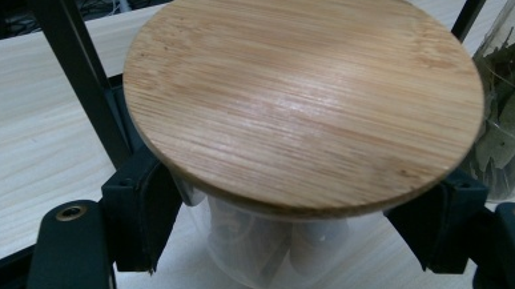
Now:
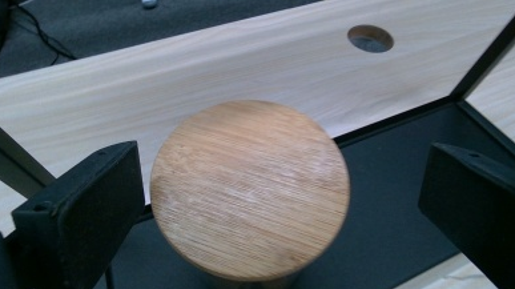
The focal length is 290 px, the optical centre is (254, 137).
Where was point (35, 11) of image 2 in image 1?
hidden
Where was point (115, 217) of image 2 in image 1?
on the gripper
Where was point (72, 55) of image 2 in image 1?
hidden
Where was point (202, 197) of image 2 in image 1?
moved
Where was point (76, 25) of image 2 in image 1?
hidden
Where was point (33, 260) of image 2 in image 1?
on the gripper
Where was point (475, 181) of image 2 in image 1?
on the gripper
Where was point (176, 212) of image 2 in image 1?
moved
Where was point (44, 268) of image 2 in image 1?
on the gripper
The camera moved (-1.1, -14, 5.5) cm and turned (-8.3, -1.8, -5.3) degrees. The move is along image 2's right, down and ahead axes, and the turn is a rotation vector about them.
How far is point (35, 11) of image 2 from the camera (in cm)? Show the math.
In image 1: hidden, so can't triangulate
Depth by eye ≈ 142.2 cm
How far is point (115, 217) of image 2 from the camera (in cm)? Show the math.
In image 1: it moves with the camera, so can't triangulate
Depth by eye ≈ 7.2 cm
